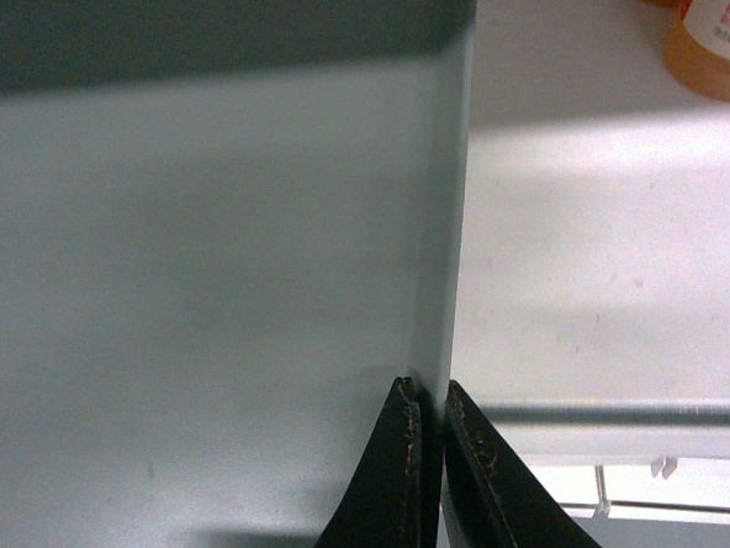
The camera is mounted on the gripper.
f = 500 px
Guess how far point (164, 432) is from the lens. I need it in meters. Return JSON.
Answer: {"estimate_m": 0.111}
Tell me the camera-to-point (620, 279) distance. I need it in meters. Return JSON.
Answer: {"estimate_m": 0.201}
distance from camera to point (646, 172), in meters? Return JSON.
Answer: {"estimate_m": 0.224}
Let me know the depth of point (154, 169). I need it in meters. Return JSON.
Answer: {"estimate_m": 0.138}
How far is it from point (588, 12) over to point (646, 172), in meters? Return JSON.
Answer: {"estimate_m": 0.094}
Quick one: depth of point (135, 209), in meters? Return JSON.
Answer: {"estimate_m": 0.134}
